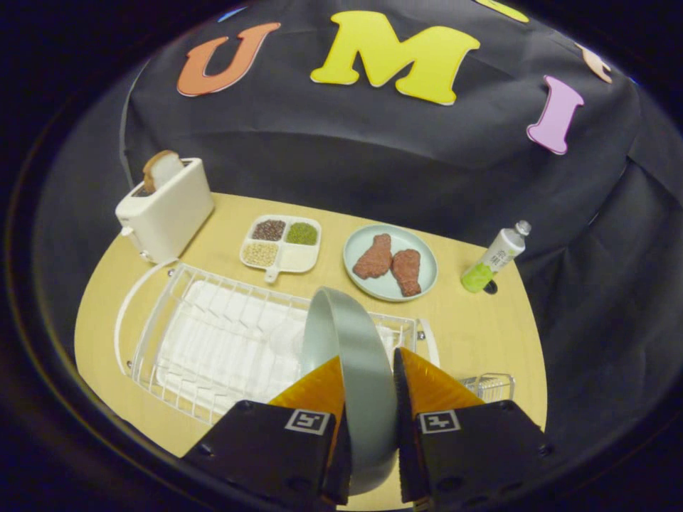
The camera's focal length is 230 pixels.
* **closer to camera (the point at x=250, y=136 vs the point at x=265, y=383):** the point at x=265, y=383
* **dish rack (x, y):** x=202, y=335
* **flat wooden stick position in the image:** can't see any flat wooden stick
